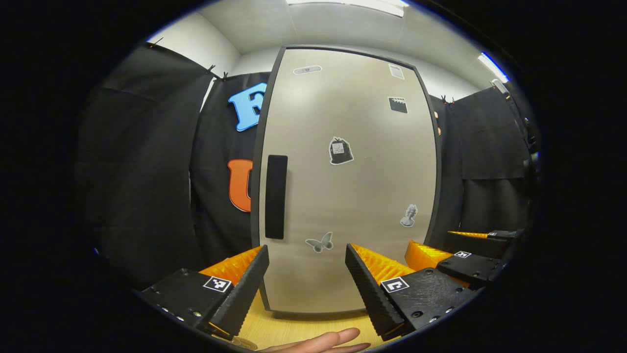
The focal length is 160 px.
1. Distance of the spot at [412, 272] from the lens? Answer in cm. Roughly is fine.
7 cm
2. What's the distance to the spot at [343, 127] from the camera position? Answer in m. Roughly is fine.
0.20 m
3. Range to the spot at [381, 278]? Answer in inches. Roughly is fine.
3 in
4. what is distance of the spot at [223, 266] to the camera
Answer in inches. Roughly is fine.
3 in
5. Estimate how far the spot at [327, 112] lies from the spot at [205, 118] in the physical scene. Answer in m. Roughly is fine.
0.84 m
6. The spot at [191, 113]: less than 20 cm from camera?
No
